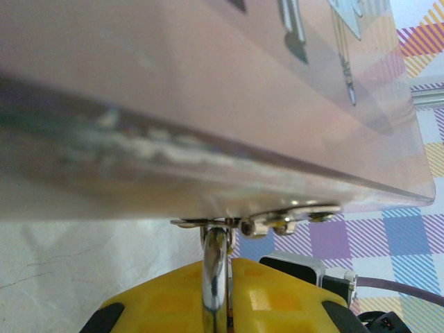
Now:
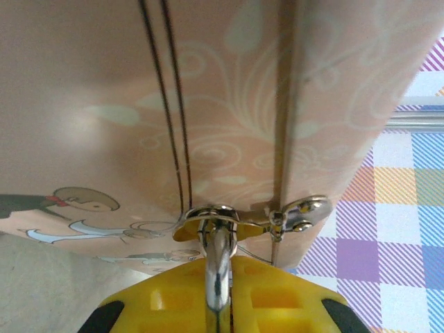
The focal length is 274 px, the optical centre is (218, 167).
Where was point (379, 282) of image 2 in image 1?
[350, 257]
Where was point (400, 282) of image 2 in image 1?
[368, 254]
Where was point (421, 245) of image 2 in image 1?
[382, 218]
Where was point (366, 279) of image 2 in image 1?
[339, 257]
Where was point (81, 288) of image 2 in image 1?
[70, 319]
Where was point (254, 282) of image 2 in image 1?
on the gripper
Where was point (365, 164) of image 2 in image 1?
hidden
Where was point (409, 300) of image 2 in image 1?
[377, 268]
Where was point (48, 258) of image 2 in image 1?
[35, 300]
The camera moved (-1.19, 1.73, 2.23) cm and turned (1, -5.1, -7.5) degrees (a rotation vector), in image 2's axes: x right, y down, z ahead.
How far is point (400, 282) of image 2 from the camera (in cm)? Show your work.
Match in image 1: (368, 254)
Lens distortion: small
Without the rotation = (368, 254) rotated by (-1, 5.1, 7.5) degrees = (388, 286)
Parallax in x = 388 − 400 = -12 px
Pixels from centre = 388 − 218 = 170 px
Depth = (focal length × move right − pixels from centre × move ahead) / parallax = (274 × (-1.19) − 170 × 2.23) / (-12) = (-326.06 − 379.1) / (-12) = -705.16 / (-12) = 58.8 cm
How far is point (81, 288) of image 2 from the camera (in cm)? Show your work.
Match in image 1: (70, 319)
Lens distortion: small
Without the rotation = (70, 319) rotated by (-1, 5.1, 7.5) degrees = (81, 300)
Parallax in y = 300 − 288 = 12 px
Pixels from centre = 300 − 167 = 133 px
Depth = (focal length × move down − pixels from centre × move ahead) / parallax = (274 × 1.73 − 133 × 2.23) / 12 = (474.02 − 296.59) / 12 = 177.43 / 12 = 14.8 cm
